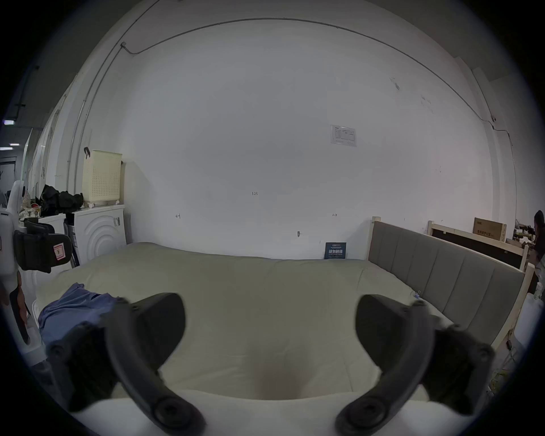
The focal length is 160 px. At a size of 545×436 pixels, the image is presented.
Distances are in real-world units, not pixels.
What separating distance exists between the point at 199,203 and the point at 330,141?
112.4cm

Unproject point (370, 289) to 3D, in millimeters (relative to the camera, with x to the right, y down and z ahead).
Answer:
(500, 364, 675)

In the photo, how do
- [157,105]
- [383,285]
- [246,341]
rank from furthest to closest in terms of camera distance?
[157,105]
[383,285]
[246,341]

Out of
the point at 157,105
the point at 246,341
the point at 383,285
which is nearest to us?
the point at 246,341

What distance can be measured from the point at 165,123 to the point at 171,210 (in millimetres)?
803

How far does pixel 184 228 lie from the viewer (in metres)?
1.20

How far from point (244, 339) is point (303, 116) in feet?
4.56

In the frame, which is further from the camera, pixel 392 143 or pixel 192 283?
pixel 392 143

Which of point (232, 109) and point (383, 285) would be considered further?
point (232, 109)

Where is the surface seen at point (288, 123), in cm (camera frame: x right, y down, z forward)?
(12.1, -71.9, 109.3)

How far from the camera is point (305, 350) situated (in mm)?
373

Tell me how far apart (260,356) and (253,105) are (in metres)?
1.48

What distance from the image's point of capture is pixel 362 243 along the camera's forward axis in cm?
120.7

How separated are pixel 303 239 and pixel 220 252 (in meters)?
0.66

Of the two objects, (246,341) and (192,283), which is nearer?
(246,341)

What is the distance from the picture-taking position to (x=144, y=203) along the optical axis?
3.858ft

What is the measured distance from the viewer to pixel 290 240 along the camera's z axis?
1206mm

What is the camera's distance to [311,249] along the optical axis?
1.22m

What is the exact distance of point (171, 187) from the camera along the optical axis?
1.16 metres

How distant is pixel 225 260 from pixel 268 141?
908 millimetres

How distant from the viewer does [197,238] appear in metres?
1.21

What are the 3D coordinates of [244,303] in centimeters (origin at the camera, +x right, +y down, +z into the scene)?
(-11.8, 35.4, 60.5)

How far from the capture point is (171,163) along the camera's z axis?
1130 millimetres
